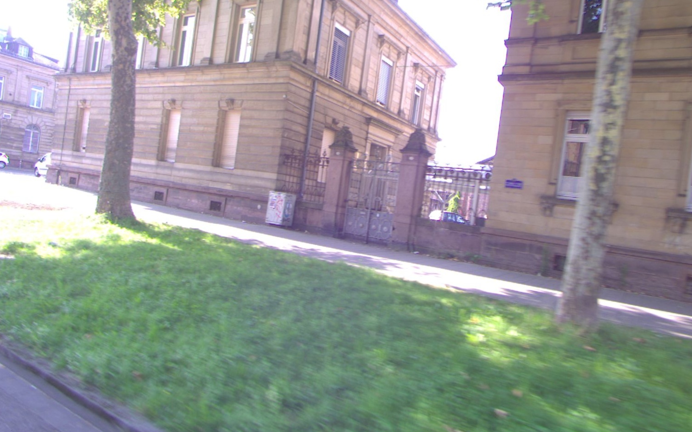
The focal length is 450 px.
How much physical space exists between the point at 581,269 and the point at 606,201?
0.84 m

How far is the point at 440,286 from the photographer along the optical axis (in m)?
7.47

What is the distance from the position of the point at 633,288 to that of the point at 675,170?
258 cm

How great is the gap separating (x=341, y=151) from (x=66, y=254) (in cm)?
862

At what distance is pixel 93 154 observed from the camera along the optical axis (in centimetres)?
2221

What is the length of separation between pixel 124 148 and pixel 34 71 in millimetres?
46455

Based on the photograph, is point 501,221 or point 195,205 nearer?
point 501,221

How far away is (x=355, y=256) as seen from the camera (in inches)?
389

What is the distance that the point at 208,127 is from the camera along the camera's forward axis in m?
17.6

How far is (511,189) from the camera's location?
11.2m

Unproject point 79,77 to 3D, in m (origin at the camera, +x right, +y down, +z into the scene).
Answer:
(-13.12, -6.61, 23.10)

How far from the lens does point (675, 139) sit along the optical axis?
30.5 ft

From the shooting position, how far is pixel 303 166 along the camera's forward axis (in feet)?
53.9

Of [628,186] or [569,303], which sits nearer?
[569,303]

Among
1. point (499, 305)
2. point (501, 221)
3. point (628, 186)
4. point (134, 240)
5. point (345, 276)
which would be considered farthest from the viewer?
point (501, 221)

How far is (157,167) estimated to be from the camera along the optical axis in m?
19.3

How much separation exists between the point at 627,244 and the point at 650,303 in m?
1.95

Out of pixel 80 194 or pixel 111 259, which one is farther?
pixel 80 194

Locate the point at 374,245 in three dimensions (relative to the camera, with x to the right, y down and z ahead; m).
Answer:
(0.87, 0.83, 13.39)

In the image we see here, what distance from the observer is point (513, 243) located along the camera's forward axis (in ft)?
36.2

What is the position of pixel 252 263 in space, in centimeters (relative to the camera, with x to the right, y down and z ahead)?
(-154, 76, 760)

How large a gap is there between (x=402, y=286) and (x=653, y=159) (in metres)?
6.72

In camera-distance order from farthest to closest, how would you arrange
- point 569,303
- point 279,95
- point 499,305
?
point 279,95 > point 499,305 > point 569,303
